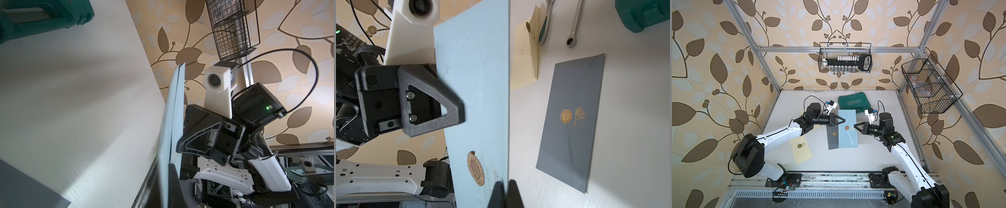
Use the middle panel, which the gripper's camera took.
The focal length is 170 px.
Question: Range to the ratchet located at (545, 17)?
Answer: approx. 43.6 centimeters

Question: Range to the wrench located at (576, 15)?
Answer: approx. 35.5 centimeters

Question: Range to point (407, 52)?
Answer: approx. 19.0 centimeters

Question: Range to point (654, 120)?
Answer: approx. 21.5 centimeters

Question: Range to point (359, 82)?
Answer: approx. 17.2 centimeters

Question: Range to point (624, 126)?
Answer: approx. 24.2 centimeters

